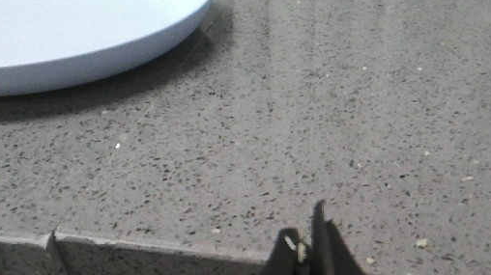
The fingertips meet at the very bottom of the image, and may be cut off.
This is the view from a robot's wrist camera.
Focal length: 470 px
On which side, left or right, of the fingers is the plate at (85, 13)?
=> left
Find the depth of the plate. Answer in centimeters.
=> 35.4
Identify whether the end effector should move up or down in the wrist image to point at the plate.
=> up
